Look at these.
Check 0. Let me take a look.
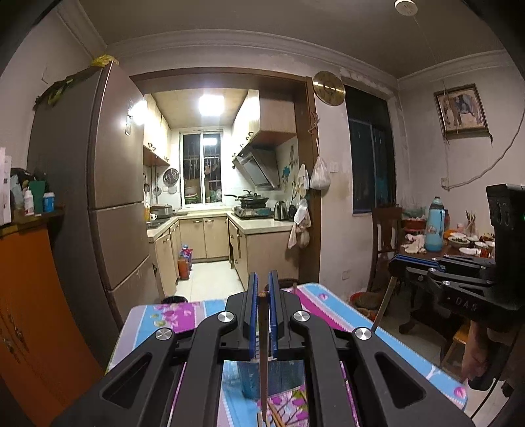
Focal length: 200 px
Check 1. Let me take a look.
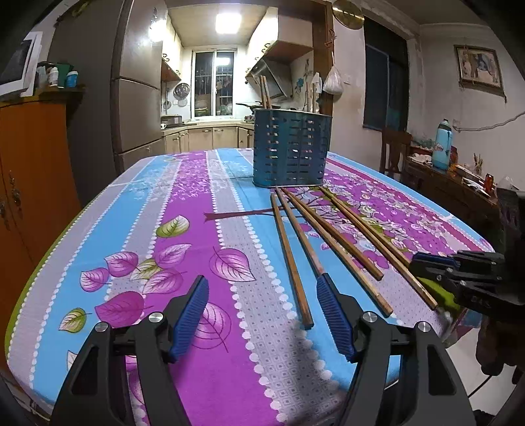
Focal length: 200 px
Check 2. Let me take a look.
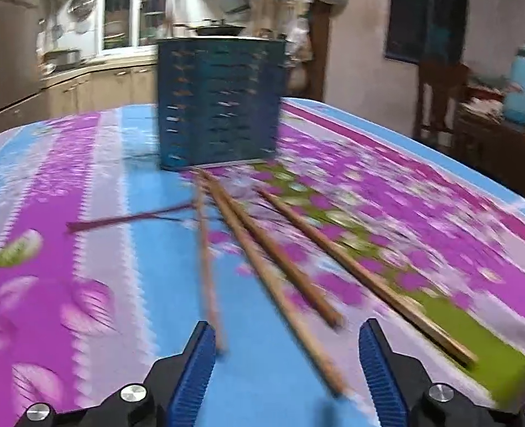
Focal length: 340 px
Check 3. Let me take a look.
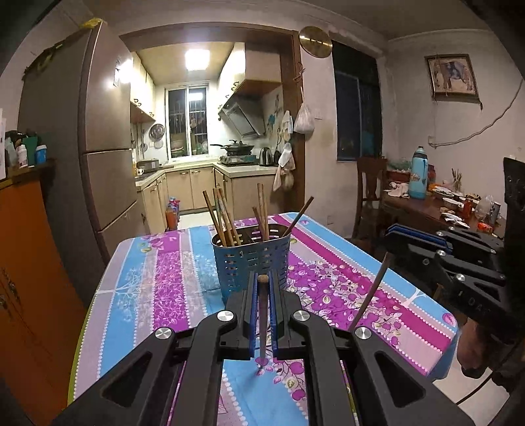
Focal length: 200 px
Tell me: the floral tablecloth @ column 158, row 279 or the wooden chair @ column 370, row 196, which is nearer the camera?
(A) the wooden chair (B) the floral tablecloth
(B)
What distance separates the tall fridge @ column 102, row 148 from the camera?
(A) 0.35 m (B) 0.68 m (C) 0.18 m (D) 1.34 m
(B)
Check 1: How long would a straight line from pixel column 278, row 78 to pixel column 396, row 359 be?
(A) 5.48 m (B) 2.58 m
(B)
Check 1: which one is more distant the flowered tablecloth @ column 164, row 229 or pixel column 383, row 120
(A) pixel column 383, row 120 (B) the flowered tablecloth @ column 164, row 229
(A)
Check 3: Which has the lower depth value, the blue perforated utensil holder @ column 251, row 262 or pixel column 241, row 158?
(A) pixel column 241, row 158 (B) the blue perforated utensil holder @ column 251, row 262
(B)
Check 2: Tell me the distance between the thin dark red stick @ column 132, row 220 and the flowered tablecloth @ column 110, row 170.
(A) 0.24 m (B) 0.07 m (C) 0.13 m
(C)
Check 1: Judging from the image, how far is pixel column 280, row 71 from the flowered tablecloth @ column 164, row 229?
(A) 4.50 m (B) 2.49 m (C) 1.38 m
(B)
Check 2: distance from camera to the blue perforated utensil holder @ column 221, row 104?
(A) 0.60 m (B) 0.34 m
(B)
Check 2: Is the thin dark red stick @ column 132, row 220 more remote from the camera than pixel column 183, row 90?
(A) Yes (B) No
(B)
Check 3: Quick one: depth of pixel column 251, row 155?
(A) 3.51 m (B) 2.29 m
(B)
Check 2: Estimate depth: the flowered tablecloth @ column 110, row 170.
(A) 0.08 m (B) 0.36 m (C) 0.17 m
(B)
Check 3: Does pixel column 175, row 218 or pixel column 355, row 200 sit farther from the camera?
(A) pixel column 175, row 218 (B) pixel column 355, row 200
(A)
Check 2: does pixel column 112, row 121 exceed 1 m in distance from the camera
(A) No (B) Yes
(A)
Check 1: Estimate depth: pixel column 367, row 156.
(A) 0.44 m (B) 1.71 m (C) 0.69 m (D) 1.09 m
(B)
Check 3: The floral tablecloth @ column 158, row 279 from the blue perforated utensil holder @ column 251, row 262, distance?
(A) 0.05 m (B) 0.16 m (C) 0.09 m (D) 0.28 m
(D)
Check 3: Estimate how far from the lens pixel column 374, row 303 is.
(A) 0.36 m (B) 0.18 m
(A)
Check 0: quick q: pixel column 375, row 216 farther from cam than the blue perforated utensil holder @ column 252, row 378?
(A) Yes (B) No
(A)
